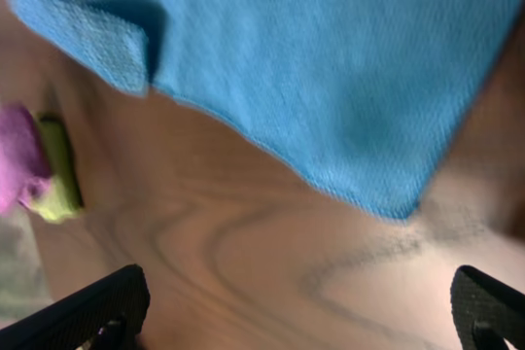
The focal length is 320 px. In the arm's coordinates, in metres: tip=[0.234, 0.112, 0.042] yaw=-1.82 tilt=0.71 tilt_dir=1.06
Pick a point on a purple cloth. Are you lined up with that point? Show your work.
Purple cloth: pixel (17, 170)
Going straight down, the gripper lands at: (376, 231)
Error right in the picture ≈ -0.446 m
Error up in the picture ≈ -0.038 m, ignoring height (the point only appears above the landing spot because of the viewpoint)
Picture right, in the arm's axes = (cos(yaw), sin(yaw)) = (cos(-1.82), sin(-1.82)) = (-0.247, -0.969)
Picture up, in the arm's axes = (-sin(yaw), cos(yaw)) = (0.969, -0.247)
Move = error right × picture right + error up × picture up = -0.446 × (-0.247, -0.969) + (-0.038) × (0.969, -0.247) = (0.073, 0.442) m
Target = tip + move = (0.234, 0.112) + (0.073, 0.442) = (0.307, 0.554) m
Length of the move = √(0.073² + 0.442²) = 0.448 m
Lined up (within 0.02 m)? 0.448 ≥ 0.02, so no
